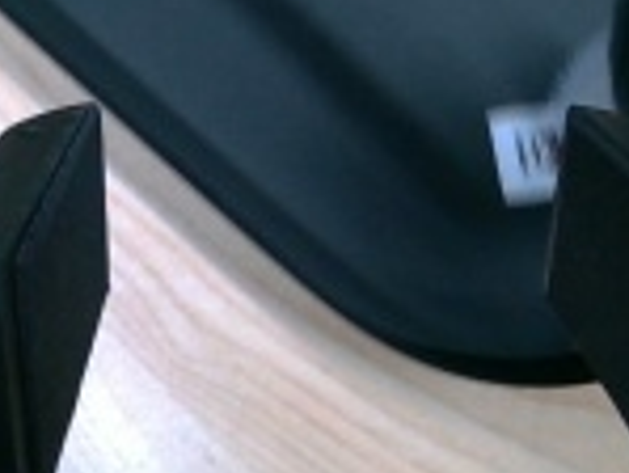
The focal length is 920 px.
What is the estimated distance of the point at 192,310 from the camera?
0.251 m

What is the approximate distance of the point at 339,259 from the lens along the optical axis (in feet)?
0.824

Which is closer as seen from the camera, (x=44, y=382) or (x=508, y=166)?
(x=44, y=382)

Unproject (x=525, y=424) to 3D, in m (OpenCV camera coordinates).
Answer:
(0.055, 0.049, 0.254)

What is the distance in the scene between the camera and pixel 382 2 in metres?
0.248

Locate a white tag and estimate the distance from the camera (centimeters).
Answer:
(525, 154), 25.0 centimeters

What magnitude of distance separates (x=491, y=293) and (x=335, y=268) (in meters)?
0.042

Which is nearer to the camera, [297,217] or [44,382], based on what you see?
[44,382]

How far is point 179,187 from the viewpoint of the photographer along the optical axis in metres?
0.250

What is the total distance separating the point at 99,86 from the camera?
24.6 cm

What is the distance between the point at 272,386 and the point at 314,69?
8.6 centimetres

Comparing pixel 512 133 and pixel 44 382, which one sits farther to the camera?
pixel 512 133

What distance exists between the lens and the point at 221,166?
0.816 ft

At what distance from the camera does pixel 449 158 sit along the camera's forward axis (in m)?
0.250

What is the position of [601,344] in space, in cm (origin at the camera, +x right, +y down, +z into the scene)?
(2.8, 1.0, 9.4)

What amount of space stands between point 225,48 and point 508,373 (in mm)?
116

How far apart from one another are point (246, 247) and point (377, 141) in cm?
4.6

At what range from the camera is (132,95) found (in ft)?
0.812
